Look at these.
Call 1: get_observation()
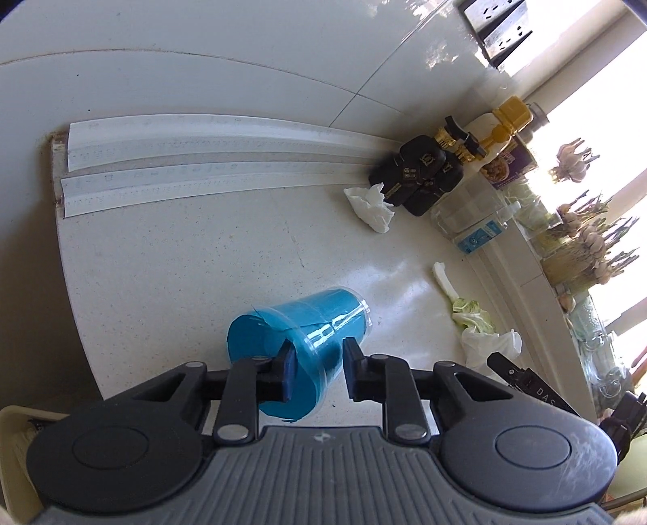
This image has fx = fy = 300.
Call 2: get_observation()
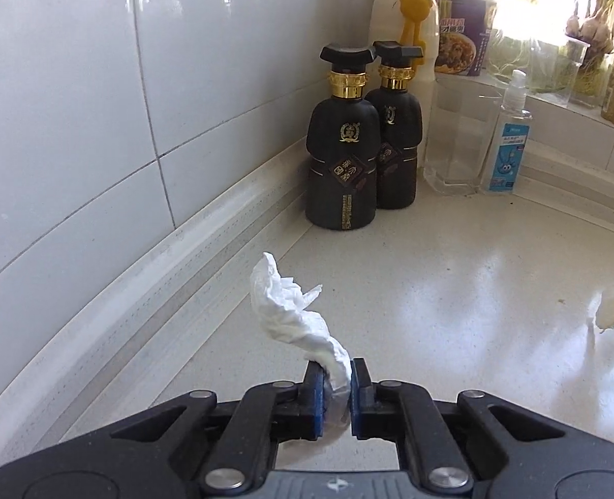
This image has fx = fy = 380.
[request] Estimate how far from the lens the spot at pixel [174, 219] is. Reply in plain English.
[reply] The depth of the spot at pixel [174, 219] is 8.1 inches.
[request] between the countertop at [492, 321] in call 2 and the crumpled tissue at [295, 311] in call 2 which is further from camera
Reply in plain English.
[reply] Ranking the countertop at [492, 321] in call 2 and the crumpled tissue at [295, 311] in call 2 by depth, the farther comes out as the countertop.
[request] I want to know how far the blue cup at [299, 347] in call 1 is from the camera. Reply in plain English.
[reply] The camera is separated from the blue cup at [299, 347] in call 1 by 4.6 inches.
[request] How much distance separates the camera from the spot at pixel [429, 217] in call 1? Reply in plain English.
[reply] The z-distance from the camera to the spot at pixel [429, 217] in call 1 is 18.2 inches.
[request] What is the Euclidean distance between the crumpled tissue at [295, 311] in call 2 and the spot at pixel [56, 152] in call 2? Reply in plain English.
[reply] The distance of the crumpled tissue at [295, 311] in call 2 from the spot at pixel [56, 152] in call 2 is about 4.7 inches.
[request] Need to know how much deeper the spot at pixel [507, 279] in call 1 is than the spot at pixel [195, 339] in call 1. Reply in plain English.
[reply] Depth-wise, the spot at pixel [507, 279] in call 1 exceeds the spot at pixel [195, 339] in call 1 by 11.4 inches.
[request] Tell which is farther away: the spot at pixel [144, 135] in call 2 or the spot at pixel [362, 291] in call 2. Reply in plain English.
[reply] Comparing the spot at pixel [362, 291] in call 2 and the spot at pixel [144, 135] in call 2, the more distant object is the spot at pixel [362, 291] in call 2.
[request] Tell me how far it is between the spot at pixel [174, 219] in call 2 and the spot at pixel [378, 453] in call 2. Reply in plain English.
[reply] The real-world distance between the spot at pixel [174, 219] in call 2 and the spot at pixel [378, 453] in call 2 is approximately 6.6 inches.
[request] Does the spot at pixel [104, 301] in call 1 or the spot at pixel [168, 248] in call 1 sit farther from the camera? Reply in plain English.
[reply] Seen from the camera, of the spot at pixel [104, 301] in call 1 and the spot at pixel [168, 248] in call 1 the further one is the spot at pixel [168, 248] in call 1.
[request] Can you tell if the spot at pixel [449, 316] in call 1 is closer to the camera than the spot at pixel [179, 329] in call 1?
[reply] No
